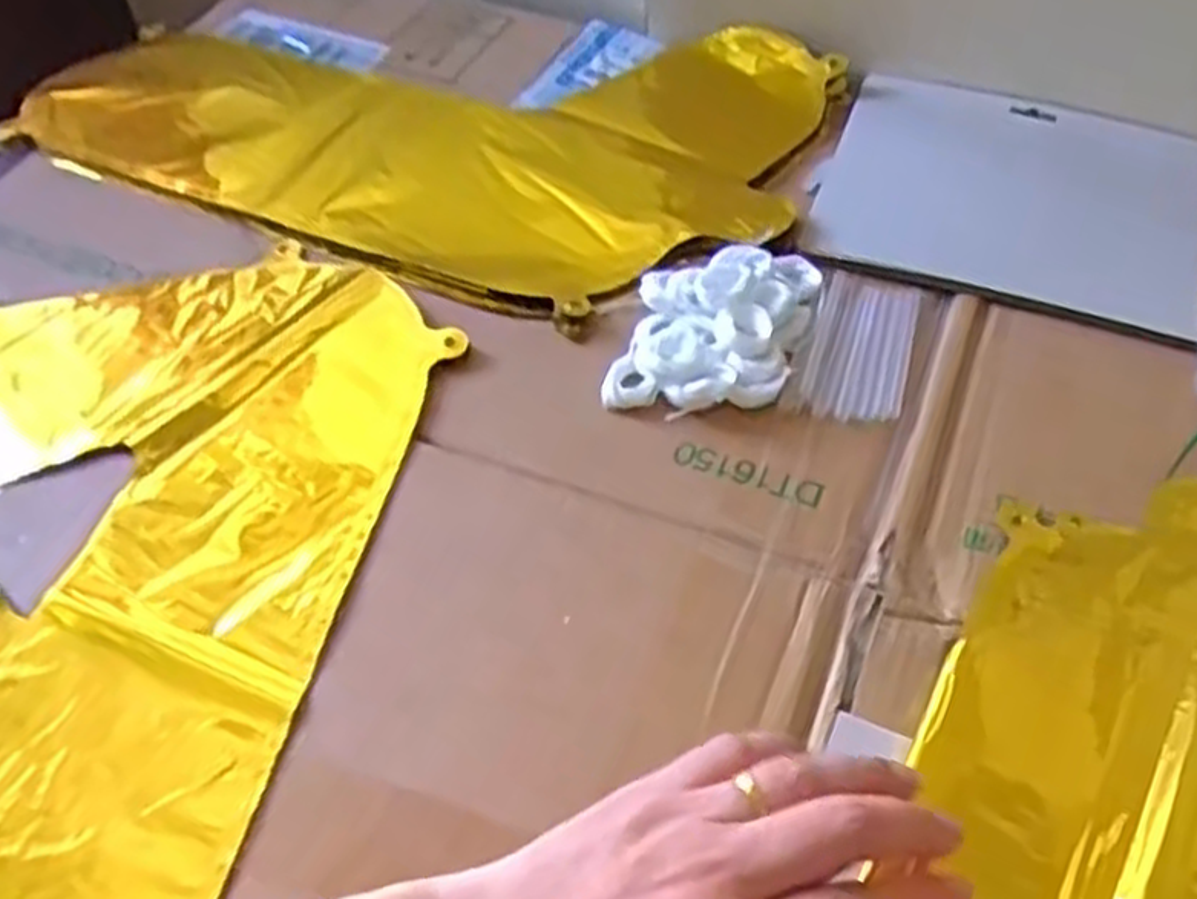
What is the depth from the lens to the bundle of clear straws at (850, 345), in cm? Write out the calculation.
Opposite edges: (871, 277), (836, 420)
Real size across the line of sight: about 6.6 cm
Apparent size = sqrt((871 - 836)^2 + (420 - 277)^2) = 147 px
Focal length: about 1090 px
Depth = focal length * real size / apparent size = 1090 * 6.6 / 147 = 48.9 cm
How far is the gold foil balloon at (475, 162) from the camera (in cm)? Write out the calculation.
Opposite edges: (0, 135), (822, 124)
Real size across the line of sight: about 44.7 cm
Apparent size = sqrt((822 - 0)^2 + (135 - 124)^2) = 822 px
Depth = focal length * real size / apparent size = 1090 * 44.7 / 822 = 59.3 cm
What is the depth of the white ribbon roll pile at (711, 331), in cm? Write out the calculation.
Opposite edges: (604, 407), (820, 271)
Real size across the line of sight: about 11.3 cm
Apparent size = sqrt((820 - 604)^2 + (407 - 271)^2) = 255 px
Depth = focal length * real size / apparent size = 1090 * 11.3 / 255 = 48.3 cm
